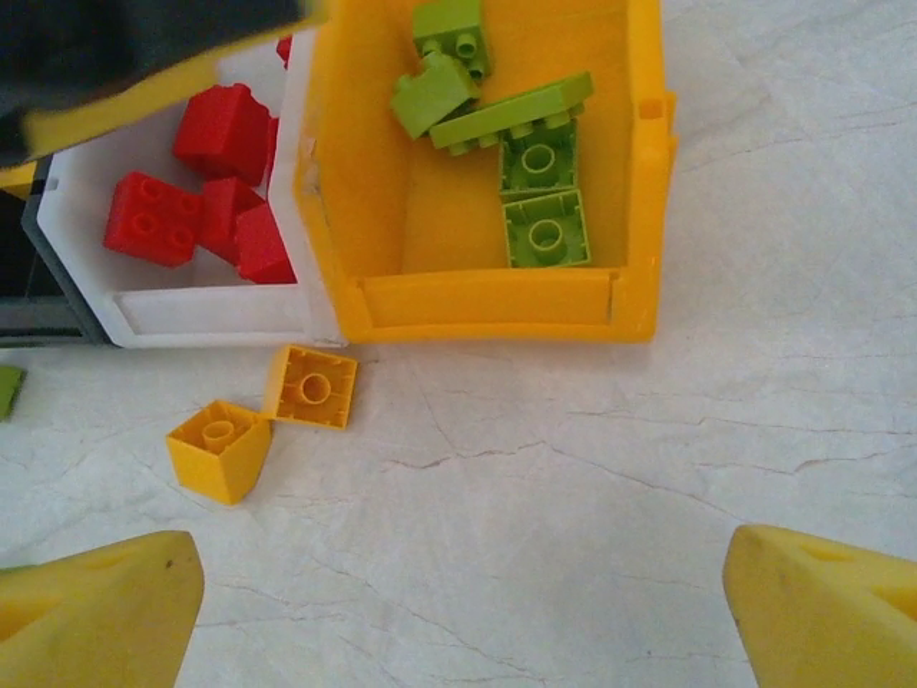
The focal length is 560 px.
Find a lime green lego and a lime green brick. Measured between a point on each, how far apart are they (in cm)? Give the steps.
Lime green lego: pixel (549, 106), depth ≈ 22.0 cm
Lime green brick: pixel (424, 99), depth ≈ 23.9 cm
Offset in the image plane ≈ 5.1 cm
Depth offset = 23.9 − 22.0 = 1.9 cm
Straight-line distance = √(offset in the image plane² + depth offset²) = √(5.1² + 1.9²) = 5.4 cm
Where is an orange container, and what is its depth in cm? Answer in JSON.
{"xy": [403, 215], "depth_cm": 26.0}
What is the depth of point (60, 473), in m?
0.294
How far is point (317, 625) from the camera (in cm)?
23.4
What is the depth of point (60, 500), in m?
0.290
